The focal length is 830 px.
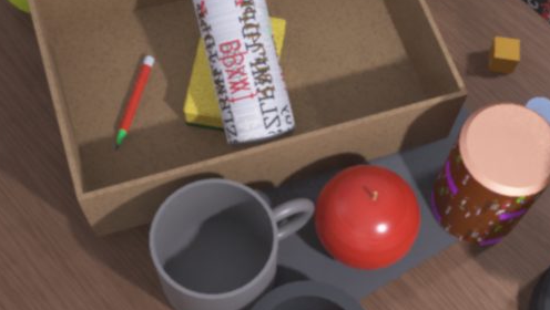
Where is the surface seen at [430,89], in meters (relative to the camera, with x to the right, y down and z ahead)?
(0.132, -0.056, 0.695)

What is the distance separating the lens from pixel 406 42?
2.374ft

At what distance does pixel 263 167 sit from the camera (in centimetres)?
63.4

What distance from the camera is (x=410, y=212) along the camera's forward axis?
0.600 m

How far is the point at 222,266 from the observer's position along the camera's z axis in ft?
2.103

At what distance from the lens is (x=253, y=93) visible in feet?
2.016

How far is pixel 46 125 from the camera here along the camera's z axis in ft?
2.287

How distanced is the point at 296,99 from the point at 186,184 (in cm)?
14.1

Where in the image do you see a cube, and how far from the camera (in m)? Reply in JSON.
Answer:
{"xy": [503, 54], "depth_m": 0.713}

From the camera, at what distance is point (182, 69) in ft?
2.353

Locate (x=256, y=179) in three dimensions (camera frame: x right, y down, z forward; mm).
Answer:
(-14, 20, 651)

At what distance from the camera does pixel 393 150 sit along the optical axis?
2.246 ft
